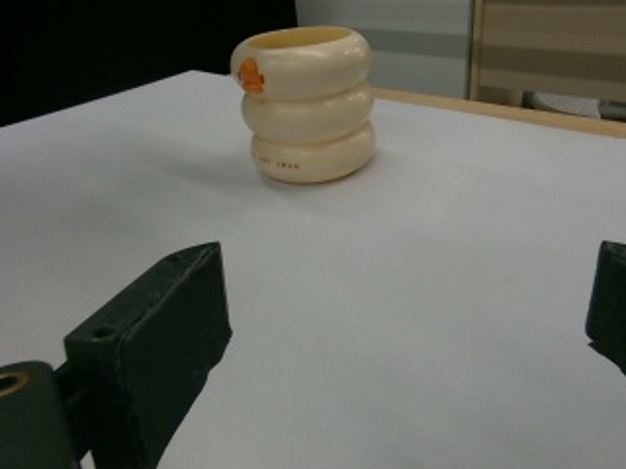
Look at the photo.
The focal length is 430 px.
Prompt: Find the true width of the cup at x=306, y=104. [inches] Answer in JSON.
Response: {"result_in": 3.8}

